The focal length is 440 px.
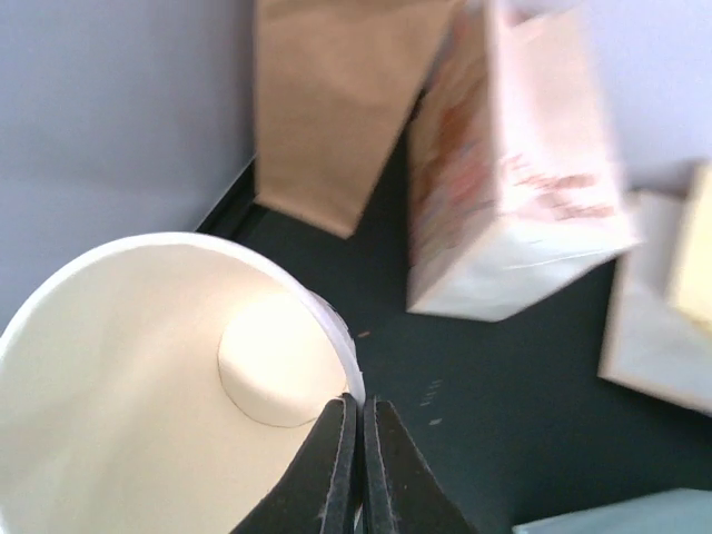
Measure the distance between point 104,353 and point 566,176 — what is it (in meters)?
0.350

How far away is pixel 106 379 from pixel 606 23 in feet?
1.846

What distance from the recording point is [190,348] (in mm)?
164

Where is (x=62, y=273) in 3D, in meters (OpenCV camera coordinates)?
(-0.067, 0.001, 0.098)

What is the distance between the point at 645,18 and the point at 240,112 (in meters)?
0.438

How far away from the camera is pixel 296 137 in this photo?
392 millimetres

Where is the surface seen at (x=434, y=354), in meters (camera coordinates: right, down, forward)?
(0.086, 0.094, 0.485)

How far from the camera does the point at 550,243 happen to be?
1.107 feet

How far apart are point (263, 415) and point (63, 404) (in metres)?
0.082

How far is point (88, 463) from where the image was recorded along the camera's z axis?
118mm

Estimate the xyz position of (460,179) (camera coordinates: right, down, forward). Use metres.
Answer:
(0.093, -0.082, 0.395)

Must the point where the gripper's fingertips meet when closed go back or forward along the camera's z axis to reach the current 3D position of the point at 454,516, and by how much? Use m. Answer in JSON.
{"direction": "back", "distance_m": 0.045}

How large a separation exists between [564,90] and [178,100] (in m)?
0.346

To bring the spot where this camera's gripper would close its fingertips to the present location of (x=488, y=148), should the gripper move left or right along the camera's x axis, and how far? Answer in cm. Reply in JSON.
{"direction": "right", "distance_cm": 10.4}

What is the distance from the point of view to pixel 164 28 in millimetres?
316

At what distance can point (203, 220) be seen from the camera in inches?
20.71

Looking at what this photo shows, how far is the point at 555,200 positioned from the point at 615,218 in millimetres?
45

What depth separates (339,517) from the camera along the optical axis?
5.2 cm

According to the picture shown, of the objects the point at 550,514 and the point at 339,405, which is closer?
the point at 339,405

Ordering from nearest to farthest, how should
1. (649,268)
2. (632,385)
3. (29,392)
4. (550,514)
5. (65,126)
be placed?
(29,392) < (65,126) < (550,514) < (632,385) < (649,268)

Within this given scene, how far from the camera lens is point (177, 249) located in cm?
10.4

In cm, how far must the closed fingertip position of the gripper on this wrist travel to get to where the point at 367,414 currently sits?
1.6

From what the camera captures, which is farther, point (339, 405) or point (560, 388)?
point (560, 388)

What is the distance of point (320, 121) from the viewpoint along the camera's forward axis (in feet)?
1.193

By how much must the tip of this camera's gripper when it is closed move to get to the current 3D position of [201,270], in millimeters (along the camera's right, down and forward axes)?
(-46, -33, 32)

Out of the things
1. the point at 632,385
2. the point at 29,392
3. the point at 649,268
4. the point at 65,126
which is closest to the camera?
the point at 29,392

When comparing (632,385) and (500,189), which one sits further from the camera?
(632,385)
